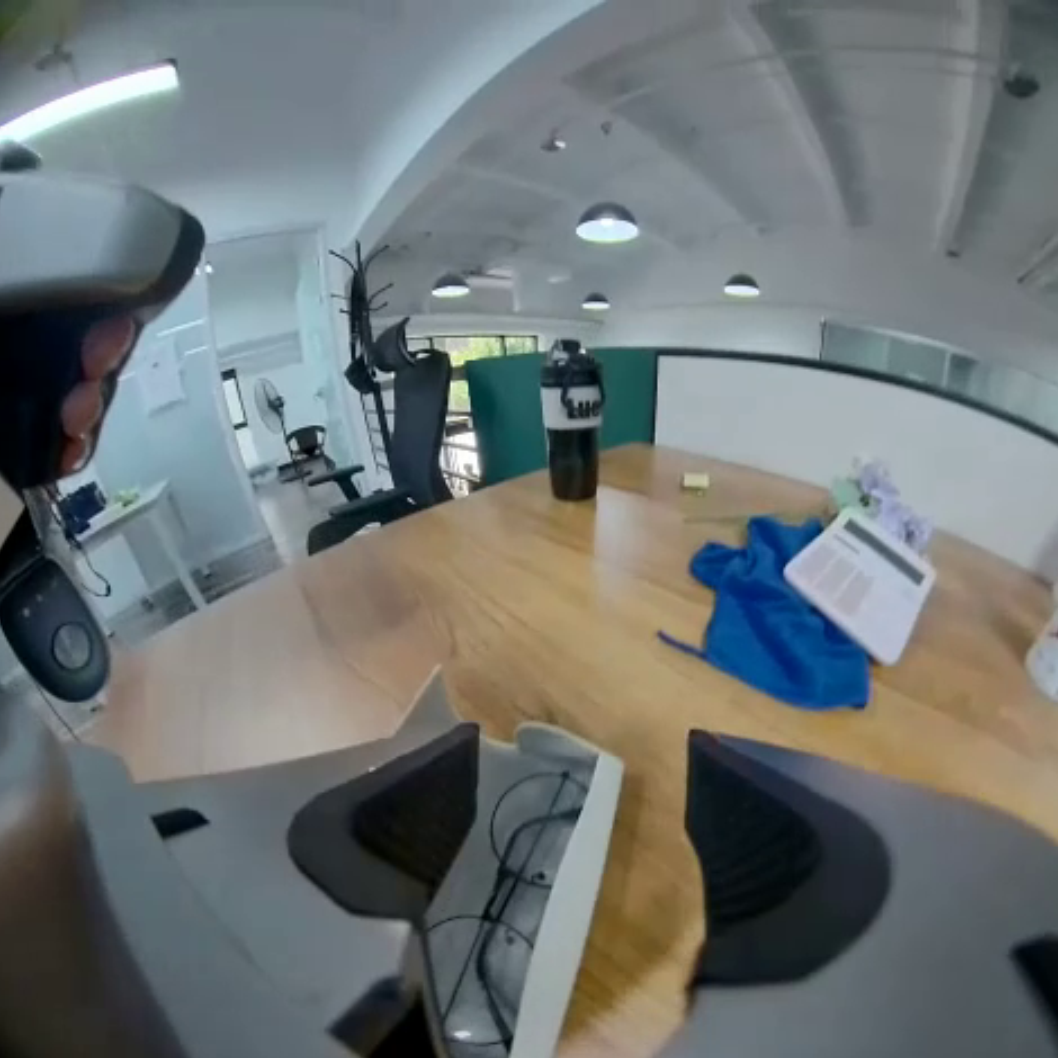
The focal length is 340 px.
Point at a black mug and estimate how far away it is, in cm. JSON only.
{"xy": [572, 395], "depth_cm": 39.9}
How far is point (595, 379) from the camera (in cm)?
39.5
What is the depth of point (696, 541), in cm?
38.9
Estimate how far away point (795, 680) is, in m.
0.21
